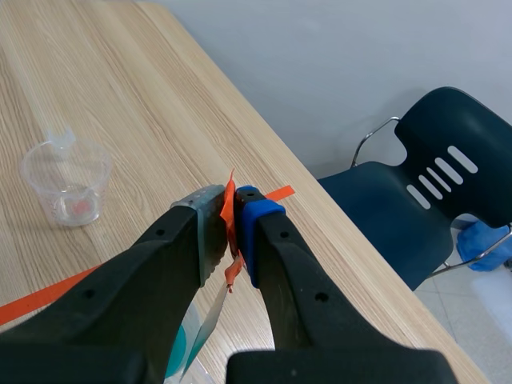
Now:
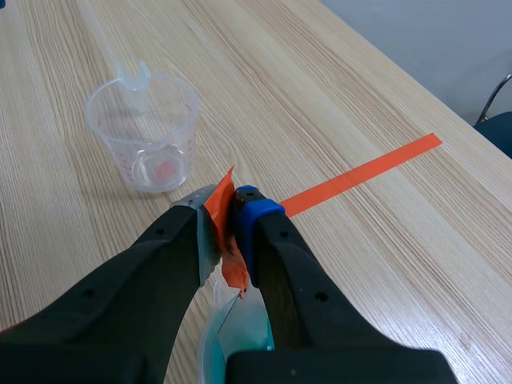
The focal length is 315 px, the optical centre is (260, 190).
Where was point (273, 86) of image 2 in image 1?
[175, 142]
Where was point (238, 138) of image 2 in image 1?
[143, 184]
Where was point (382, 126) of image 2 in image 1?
[254, 179]
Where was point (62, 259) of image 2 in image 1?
out of view
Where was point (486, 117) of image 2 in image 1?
[356, 163]
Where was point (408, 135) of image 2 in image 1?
[272, 186]
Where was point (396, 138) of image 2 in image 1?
[263, 188]
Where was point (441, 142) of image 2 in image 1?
[294, 192]
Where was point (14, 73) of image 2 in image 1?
out of view
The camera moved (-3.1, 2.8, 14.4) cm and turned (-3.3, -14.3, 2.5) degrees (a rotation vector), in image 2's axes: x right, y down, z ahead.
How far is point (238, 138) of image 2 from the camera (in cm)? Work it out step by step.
Match in image 1: (143, 184)
Lens distortion: small
Corrected for the turn = (143, 184) rotated by (3.3, 14.3, -2.5) degrees = (226, 170)
Disparity in y = 170 - 138 = 32 px
Pixels from centre = 170 - 190 = -20 px
Depth = (focal length * move down - pixels from centre * move ahead) / disparity = (315 * 2.8 - (-20) * 14.4) / 32 = (882 - (-288)) / 32 = 1170 / 32 = 36.6 cm
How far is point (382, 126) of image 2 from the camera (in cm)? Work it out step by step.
Match in image 1: (254, 179)
Lens distortion: small
Corrected for the turn = (254, 179) rotated by (3.3, 14.3, -2.5) degrees = (333, 159)
Disparity in x = 333 - 382 = -49 px
Pixels from centre = 333 - 260 = 73 px
Depth = (focal length * move right - pixels from centre * move ahead) / disparity = (315 * (-3.1) - 73 * 14.4) / (-49) = (-976.5 - 1051.2) / (-49) = -2027.7 / (-49) = 41.4 cm
